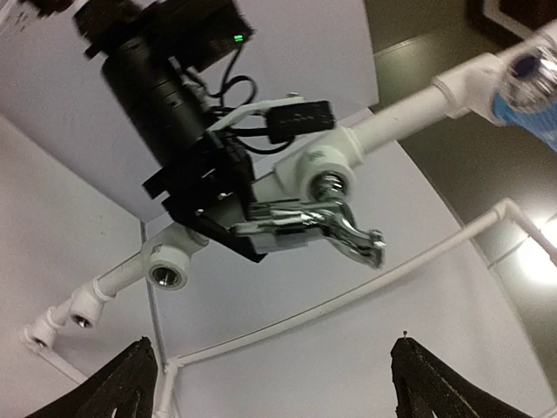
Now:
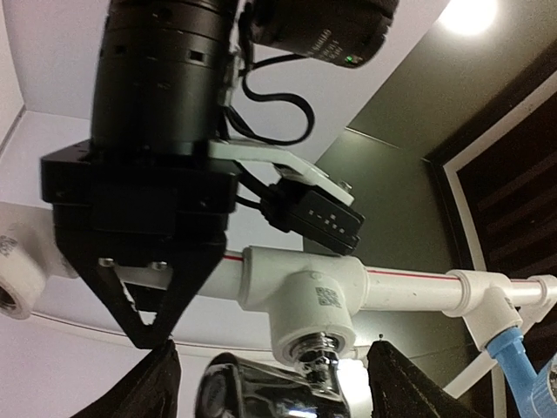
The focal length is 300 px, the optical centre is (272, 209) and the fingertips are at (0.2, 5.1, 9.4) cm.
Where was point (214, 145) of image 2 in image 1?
[208, 129]
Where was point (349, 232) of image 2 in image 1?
[318, 115]
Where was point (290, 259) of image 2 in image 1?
[295, 154]
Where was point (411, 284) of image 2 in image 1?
[389, 113]
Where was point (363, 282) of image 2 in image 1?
[346, 134]
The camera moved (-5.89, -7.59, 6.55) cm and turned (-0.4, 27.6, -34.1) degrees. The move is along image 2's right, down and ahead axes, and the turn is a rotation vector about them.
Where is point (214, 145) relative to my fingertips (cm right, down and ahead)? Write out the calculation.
In image 1: (208, 129)
Lens distortion: small
Without the rotation = (208, 129) rotated by (0.4, -27.6, 34.1) degrees = (112, 36)
Shift in y = 36 − 145 = -109 px
Pixels from centre = 36 − 209 = -173 px
Depth = (focal length × move down − pixels from centre × move ahead) / shift = (300 × (-7.59) − (-173) × 6.55) / (-109) = (-2277 − (-1133.15)) / (-109) = -1143.85 / (-109) = 10.5 cm
Right of the camera = (x − centre x) × depth / focal length = (214 − 272) × 10.5 / 300 = -2.0 cm
Down from the camera = (y − centre y) × depth / focal length = (145 − 209) × 10.5 / 300 = -2.2 cm
From the fingertips = (right, down, depth) − fingertips = (-2.0, -2.2, 10.5) − (0.2, 5.1, 9.4) = (-2.2, -7.3, 1.1) cm
Is that point where the fingertips would close? no
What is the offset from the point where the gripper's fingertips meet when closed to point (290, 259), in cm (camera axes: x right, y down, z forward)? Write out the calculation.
In image 1: (295, 154)
Lens distortion: small
Without the rotation = (295, 154) rotated by (0.4, -27.6, 34.1) degrees = (183, 129)
Shift in y = 129 − 259 = -130 px
Pixels from centre = 129 − 209 = -80 px
Depth = (focal length × move down − pixels from centre × move ahead) / shift = (300 × (-7.59) − (-80) × 6.55) / (-130) = (-2277 − (-524)) / (-130) = -1753 / (-130) = 13.5 cm
Right of the camera = (x − centre x) × depth / focal length = (290 − 272) × 13.5 / 300 = 0.8 cm
Down from the camera = (y − centre y) × depth / focal length = (259 − 209) × 13.5 / 300 = 2.2 cm
From the fingertips = (right, down, depth) − fingertips = (0.8, 2.2, 13.5) − (0.2, 5.1, 9.4) = (0.6, -2.9, 4.1) cm
Is that point where the fingertips would close? no
